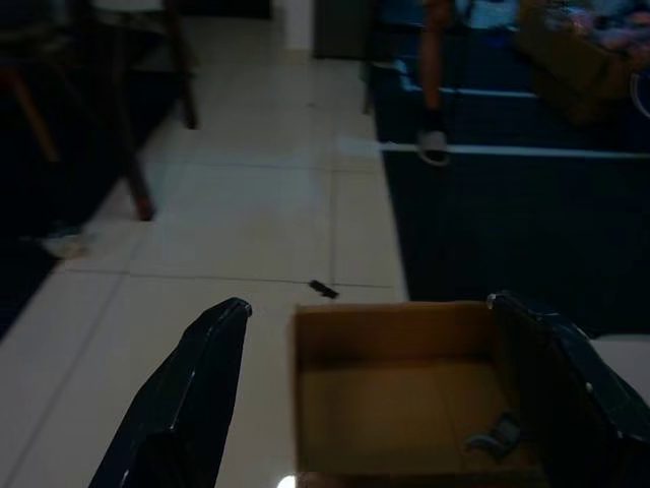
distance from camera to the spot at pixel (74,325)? 92.8 centimeters.
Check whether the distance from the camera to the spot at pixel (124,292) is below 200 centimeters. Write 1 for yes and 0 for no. 1
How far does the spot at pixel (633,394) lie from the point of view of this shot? 7.1 centimeters.
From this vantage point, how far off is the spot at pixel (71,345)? 89.4 centimeters.
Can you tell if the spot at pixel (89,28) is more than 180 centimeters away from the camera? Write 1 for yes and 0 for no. 0
